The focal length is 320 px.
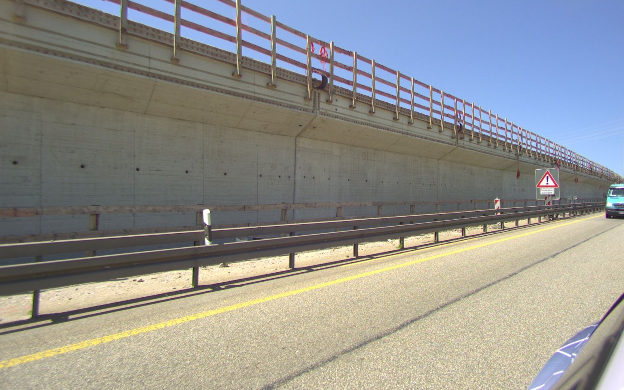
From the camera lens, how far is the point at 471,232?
12582 millimetres

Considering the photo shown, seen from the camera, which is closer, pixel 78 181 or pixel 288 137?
pixel 78 181

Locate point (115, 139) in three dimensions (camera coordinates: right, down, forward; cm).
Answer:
(-456, -118, 764)

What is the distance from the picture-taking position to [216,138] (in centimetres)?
931

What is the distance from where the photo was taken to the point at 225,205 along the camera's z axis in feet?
25.7

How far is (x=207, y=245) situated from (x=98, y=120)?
3738 mm

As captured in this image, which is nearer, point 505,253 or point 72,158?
point 72,158

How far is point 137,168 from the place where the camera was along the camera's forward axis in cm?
805

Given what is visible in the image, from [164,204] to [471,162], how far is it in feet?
62.5

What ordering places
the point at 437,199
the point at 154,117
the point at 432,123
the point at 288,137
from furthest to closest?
the point at 437,199, the point at 432,123, the point at 288,137, the point at 154,117

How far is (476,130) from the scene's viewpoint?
1858 centimetres

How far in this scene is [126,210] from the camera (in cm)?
651

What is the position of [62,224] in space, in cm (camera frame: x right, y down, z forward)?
(-531, 69, 698)

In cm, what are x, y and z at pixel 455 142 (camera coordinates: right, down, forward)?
(766, -243, 1679)

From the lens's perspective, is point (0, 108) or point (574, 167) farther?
point (574, 167)

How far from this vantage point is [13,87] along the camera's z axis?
639cm

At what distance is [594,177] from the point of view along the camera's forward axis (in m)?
44.6

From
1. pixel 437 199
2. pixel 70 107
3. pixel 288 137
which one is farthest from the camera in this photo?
pixel 437 199

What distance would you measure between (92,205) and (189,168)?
240 centimetres

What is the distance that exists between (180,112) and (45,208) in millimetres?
3811

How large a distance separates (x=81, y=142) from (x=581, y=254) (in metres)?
12.1

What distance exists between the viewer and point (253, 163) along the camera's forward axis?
10.1 metres

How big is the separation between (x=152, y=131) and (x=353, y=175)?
25.2 feet
